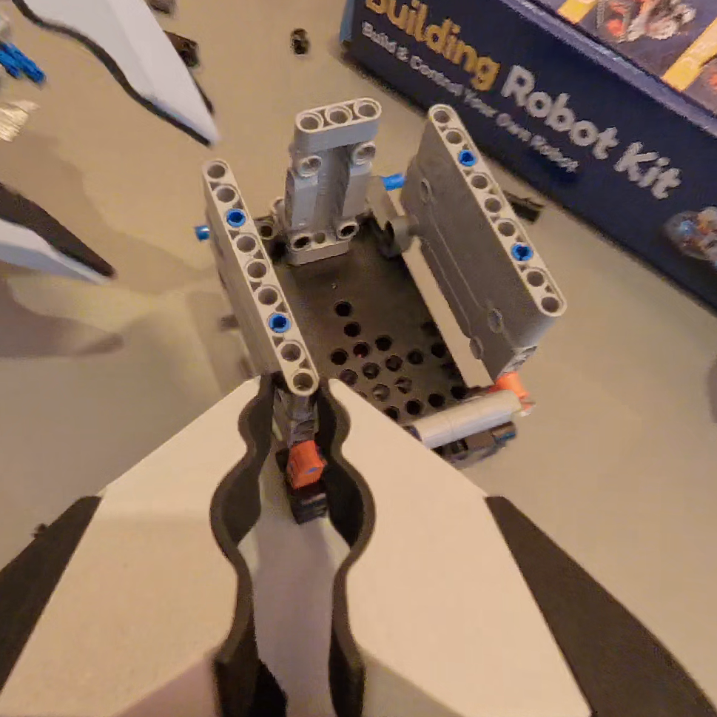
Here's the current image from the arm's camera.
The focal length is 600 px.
measured depth of pixel (623, 683) (m):
0.066
spatial distance pixel (523, 454) to pixel (623, 683) (m):
0.153
farther target (pixel (523, 454), pixel (70, 51)):
pixel (70, 51)
3D distance between pixel (166, 550) and pixel (715, 81) (m):
0.234
distant one of pixel (715, 81), pixel (450, 648):
pixel (715, 81)
pixel (70, 51) ↔ pixel (450, 648) distance (m):
0.300
distance to pixel (623, 254) minus distance to pixel (166, 550) (m):
0.187
